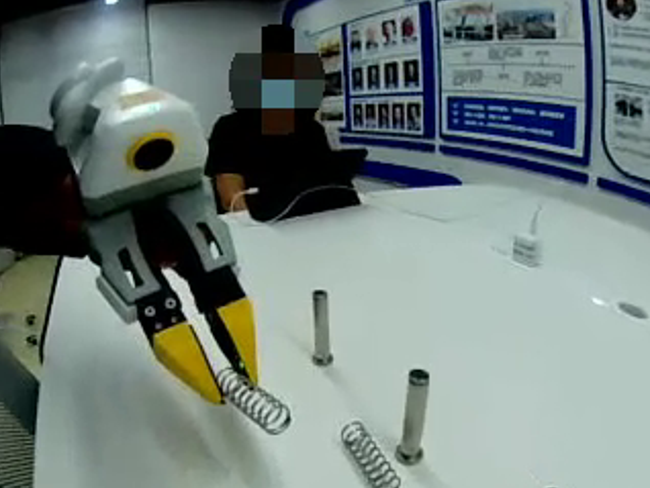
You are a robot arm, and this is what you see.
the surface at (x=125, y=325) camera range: 39.7 centimetres
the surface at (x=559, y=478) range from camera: 19.6 centimetres
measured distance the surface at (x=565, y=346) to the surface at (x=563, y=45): 227.9 centimetres
